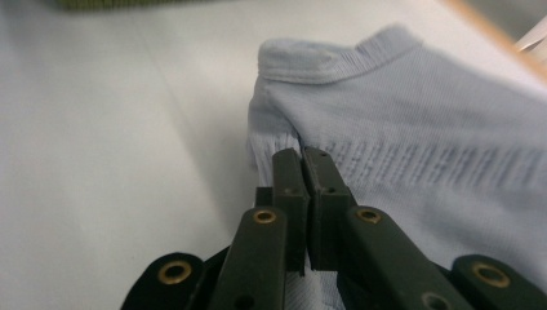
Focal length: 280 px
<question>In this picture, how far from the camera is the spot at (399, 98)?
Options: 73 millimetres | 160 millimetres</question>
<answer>160 millimetres</answer>
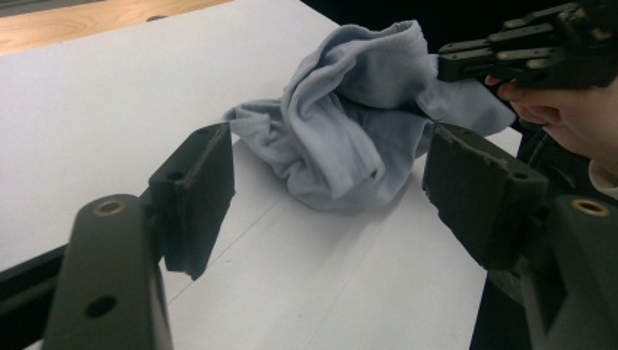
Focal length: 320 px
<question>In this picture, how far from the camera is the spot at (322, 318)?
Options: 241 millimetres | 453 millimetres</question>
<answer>241 millimetres</answer>
